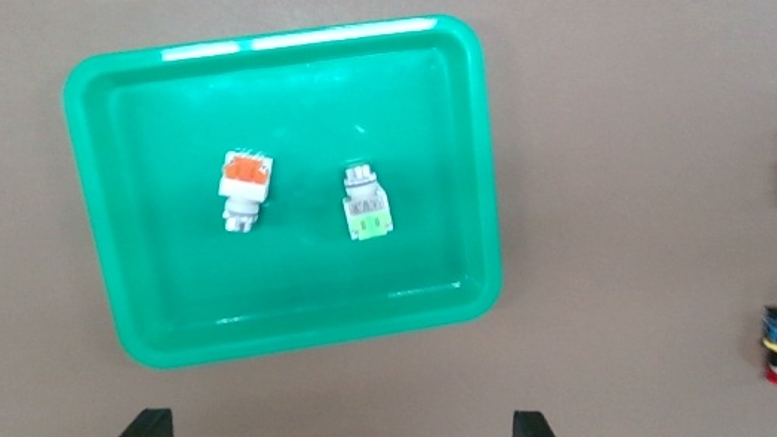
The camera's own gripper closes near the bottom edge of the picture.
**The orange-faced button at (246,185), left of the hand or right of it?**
left

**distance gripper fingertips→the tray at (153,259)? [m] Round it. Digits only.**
0.38

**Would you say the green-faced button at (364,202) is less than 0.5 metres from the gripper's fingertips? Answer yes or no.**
Yes.

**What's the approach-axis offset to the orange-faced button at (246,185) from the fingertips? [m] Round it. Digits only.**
0.31

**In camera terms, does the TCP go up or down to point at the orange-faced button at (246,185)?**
up

